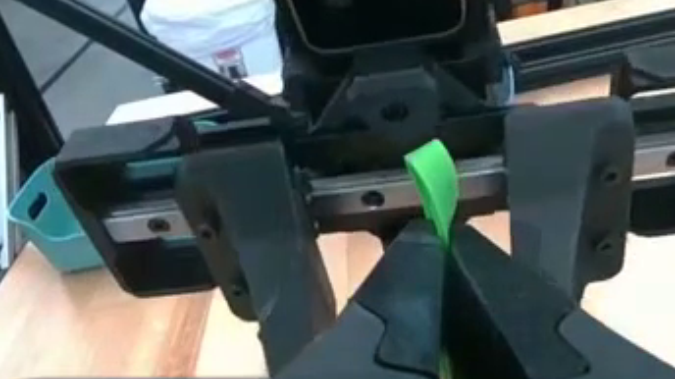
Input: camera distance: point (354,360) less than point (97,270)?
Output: Yes.
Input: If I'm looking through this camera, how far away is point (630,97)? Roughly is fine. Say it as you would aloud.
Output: Fifteen centimetres.
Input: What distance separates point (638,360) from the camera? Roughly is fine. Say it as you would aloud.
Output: Six centimetres.
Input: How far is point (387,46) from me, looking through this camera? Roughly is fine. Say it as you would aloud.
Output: Seventeen centimetres.
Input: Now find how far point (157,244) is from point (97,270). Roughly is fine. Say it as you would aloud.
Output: Thirty-four centimetres.
